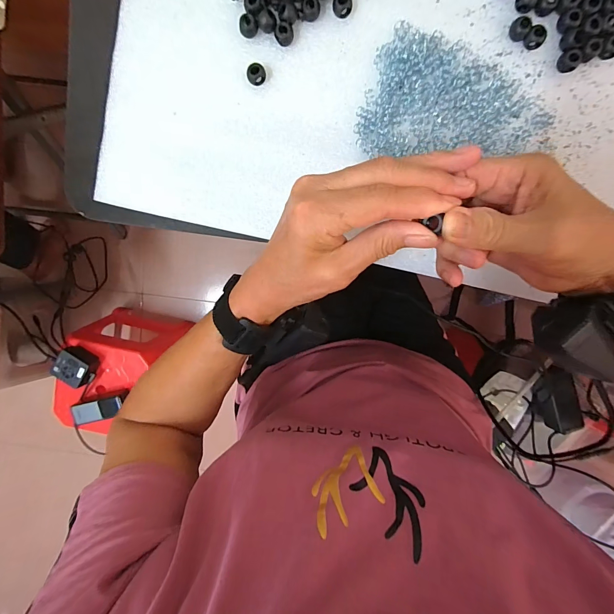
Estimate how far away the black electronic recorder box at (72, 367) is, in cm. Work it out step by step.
Opposite edges: (57, 355), (94, 376)
Real span ~ 10.4 cm
Span in the image = sqrt((94 - 57)**2 + (376 - 355)**2) = 43 px
Focal length ~ 330 px
Depth = focal length * real span / span in the image = 330 * 10.4 / 43 = 79.8 cm
